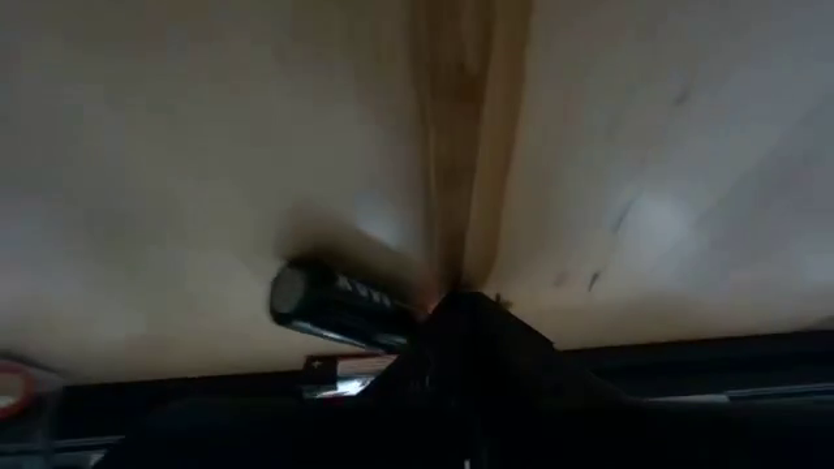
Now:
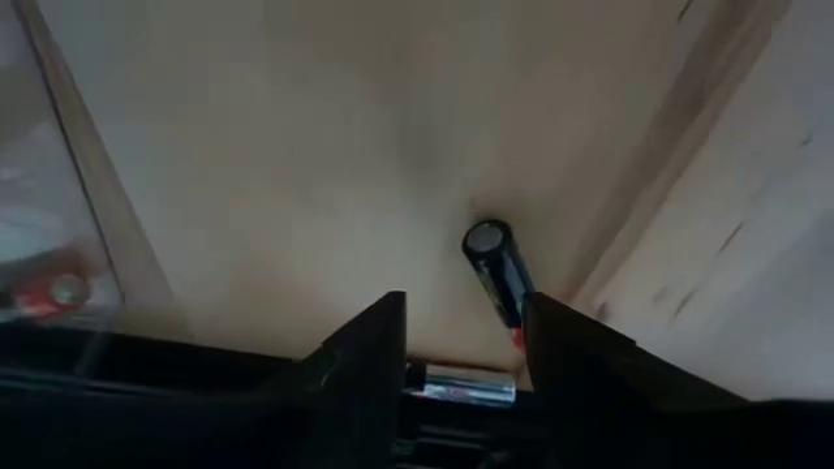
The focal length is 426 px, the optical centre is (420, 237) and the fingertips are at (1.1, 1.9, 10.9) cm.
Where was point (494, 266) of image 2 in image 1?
[314, 318]
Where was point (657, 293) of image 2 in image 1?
[556, 279]
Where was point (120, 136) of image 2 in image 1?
out of view
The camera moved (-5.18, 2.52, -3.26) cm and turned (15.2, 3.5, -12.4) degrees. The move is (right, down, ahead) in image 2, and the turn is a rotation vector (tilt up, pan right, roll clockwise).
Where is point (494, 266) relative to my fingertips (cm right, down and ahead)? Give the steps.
Match in image 1: (314, 318)
Lens distortion: small
Without the rotation = (314, 318) rotated by (-15.2, -3.5, 12.4) degrees = (246, 415)
Parallax in x = 246 - 494 = -248 px
Pixels from centre = 246 - 420 = -174 px
Depth = (focal length × move right - pixels from centre × move ahead) / parallax = (426 × (-5.18) - (-174) × (-3.26)) / (-248) = (-2206.68 - 567.24) / (-248) = -2773.92 / (-248) = 11.2 cm
Right of the camera = (x - centre x) × depth / focal length = (494 - 420) × 11.2 / 426 = 1.9 cm
Down from the camera = (y - centre y) × depth / focal length = (266 - 237) × 11.2 / 426 = 0.8 cm
From the fingertips = (right, down, depth) - fingertips = (1.9, 0.8, 11.2) - (1.1, 1.9, 10.9) = (0.8, -1.1, 0.3) cm
If I closed now, would that point be between the fingertips? maybe
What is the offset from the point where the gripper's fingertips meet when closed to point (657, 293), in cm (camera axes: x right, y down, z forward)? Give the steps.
Match in image 1: (556, 279)
Lens distortion: small
Without the rotation = (556, 279) rotated by (-15.2, -3.5, 12.4) degrees = (511, 424)
Parallax in x = 511 - 657 = -146 px
Pixels from centre = 511 - 420 = 91 px
Depth = (focal length × move right - pixels from centre × move ahead) / parallax = (426 × (-5.18) - 91 × (-3.26)) / (-146) = (-2206.68 - (-296.66)) / (-146) = -1910.02 / (-146) = 13.1 cm
Right of the camera = (x - centre x) × depth / focal length = (657 - 420) × 13.1 / 426 = 7.3 cm
Down from the camera = (y - centre y) × depth / focal length = (293 - 237) × 13.1 / 426 = 1.7 cm
From the fingertips = (right, down, depth) - fingertips = (7.3, 1.7, 13.1) - (1.1, 1.9, 10.9) = (6.2, -0.2, 2.2) cm
If I closed now, would that point be between the fingertips? no
